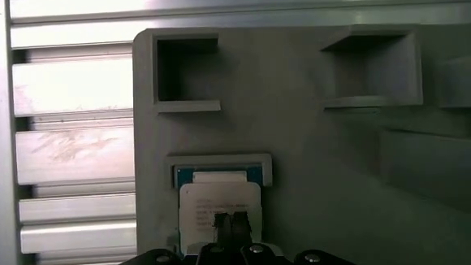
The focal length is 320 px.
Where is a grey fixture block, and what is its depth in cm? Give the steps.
Location: (374, 70)
Endpoints: (327, 67), (420, 63)
Size in the image = √((420 - 327)² + (67 - 63)²) = 93 px
Real size ≈ 4.8 cm
Distance from the camera = focal length × real size / size in the image = 320 × 4.8 / 93 = 16.5 cm
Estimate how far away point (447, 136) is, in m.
0.141
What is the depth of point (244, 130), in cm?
18.4
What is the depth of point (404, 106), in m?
0.187
